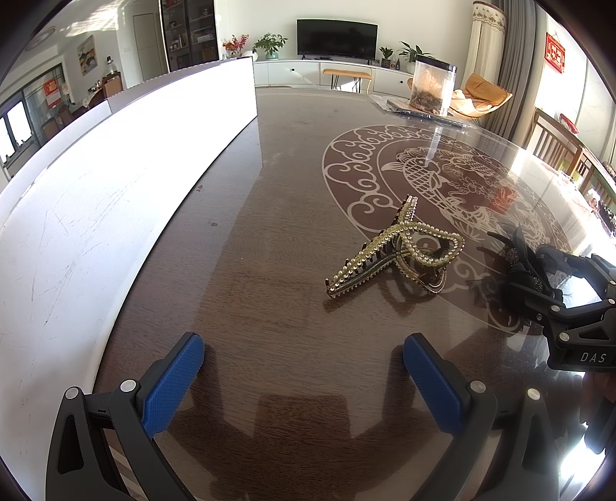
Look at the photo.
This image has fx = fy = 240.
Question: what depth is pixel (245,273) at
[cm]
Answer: I'd estimate 14.6 centimeters.

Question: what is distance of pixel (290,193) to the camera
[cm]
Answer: The depth is 19.2 centimeters.

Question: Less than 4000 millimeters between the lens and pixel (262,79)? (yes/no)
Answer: Yes

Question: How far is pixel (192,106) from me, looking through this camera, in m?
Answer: 0.161 meters, roughly.

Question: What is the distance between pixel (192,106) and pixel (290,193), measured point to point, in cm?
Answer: It's about 12.5 centimeters.

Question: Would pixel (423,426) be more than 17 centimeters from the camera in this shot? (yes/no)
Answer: No

